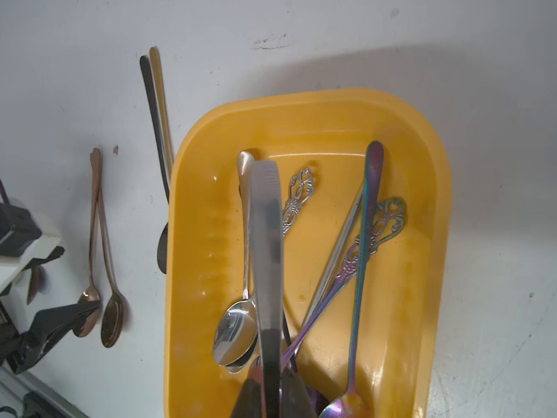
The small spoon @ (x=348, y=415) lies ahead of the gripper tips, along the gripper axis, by 0.055 meters.
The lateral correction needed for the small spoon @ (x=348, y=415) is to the right.
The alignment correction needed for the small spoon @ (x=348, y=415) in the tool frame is 0.066 meters right and 0.105 meters down.
